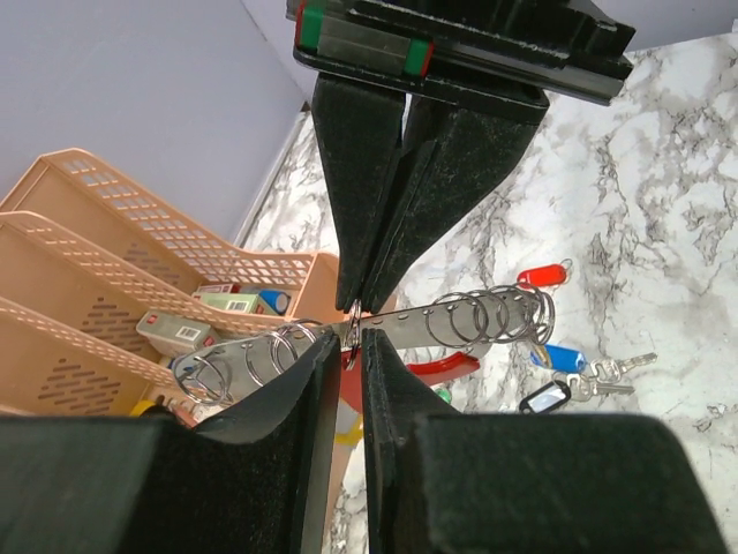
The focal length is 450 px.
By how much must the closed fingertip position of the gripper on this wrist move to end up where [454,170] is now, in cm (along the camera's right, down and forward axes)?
(2.8, -4.7, -3.3)

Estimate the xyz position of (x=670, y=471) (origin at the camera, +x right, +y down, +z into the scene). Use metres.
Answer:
(0.021, 0.013, 0.032)

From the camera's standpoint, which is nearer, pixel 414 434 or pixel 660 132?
pixel 414 434

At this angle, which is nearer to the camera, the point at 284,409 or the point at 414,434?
the point at 414,434

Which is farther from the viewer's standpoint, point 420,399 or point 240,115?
point 240,115

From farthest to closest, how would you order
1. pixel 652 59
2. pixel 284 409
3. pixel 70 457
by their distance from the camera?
pixel 652 59
pixel 284 409
pixel 70 457

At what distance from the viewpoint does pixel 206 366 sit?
16.3 cm

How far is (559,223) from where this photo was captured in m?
0.49

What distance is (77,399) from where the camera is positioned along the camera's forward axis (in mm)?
524

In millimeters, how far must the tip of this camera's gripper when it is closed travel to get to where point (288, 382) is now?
54

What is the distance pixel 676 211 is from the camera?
44.5 cm

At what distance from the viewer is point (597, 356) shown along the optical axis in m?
0.40

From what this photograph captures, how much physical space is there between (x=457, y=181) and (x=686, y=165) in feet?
1.55

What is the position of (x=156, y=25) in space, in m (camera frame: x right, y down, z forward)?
(-0.295, -0.349, 0.607)

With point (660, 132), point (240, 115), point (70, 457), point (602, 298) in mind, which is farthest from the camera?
point (240, 115)

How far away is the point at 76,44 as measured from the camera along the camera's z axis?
0.52 meters

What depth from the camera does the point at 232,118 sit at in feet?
2.39

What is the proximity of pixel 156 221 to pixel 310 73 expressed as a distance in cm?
44.7

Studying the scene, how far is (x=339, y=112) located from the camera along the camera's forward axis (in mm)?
106

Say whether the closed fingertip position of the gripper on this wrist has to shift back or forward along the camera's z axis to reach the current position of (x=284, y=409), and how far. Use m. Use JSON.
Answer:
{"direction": "back", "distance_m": 0.068}

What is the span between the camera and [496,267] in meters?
0.50

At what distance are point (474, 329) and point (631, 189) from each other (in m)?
0.40

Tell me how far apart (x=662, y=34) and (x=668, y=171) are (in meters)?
0.26

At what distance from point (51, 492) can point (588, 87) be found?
4.75 inches

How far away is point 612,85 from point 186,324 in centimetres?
53.3

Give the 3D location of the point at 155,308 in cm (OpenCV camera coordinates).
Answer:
(-28.2, 3.3, 58.2)

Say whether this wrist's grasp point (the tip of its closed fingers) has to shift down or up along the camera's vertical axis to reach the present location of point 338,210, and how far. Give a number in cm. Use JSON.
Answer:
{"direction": "up", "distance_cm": 3.9}
